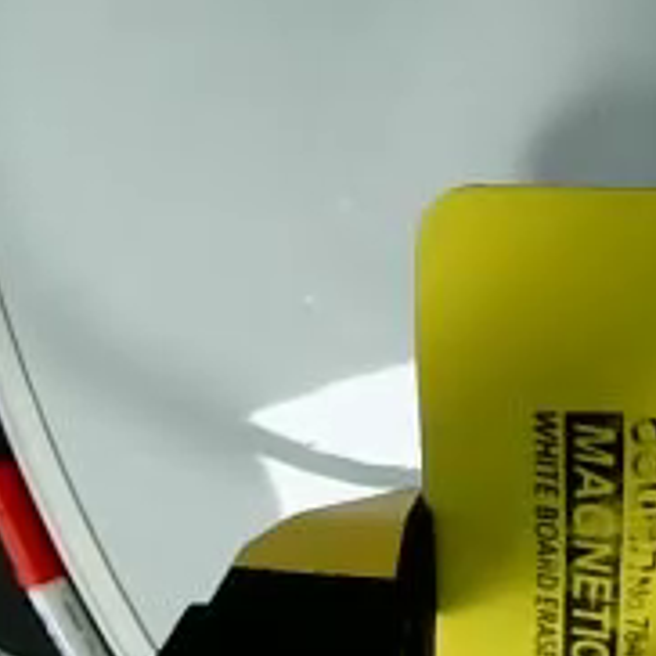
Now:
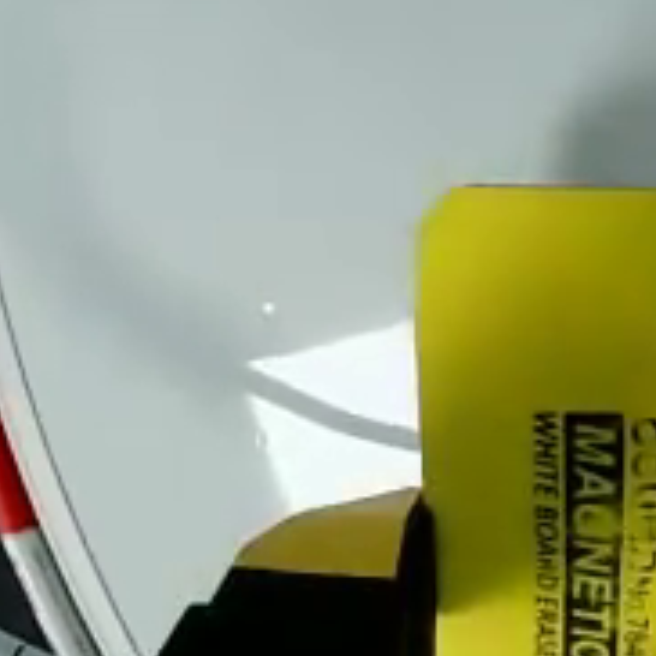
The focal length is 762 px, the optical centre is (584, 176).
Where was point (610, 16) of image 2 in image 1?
[582, 17]
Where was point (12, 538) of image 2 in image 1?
[40, 592]
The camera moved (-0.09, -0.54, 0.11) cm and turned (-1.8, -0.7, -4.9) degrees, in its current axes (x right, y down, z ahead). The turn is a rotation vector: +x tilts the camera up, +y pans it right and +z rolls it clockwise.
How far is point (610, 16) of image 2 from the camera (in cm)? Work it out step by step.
In image 1: (582, 17)
Lens distortion: small
Corrected for the turn = (582, 17) rotated by (1.8, 0.7, 4.9) degrees = (606, -7)
Shift in y = -7 − 16 = -23 px
Pixels from centre = -7 − 176 = -183 px
Depth = (focal length × move down − pixels from centre × move ahead) / shift = (762 × (-0.54) − (-183) × 0.11) / (-23) = (-411.48 − (-20.13)) / (-23) = -391.35 / (-23) = 17.0 cm
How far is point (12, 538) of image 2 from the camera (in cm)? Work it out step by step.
In image 1: (40, 592)
Lens distortion: too large to triangulate
Depth by eye ≈ 17.2 cm
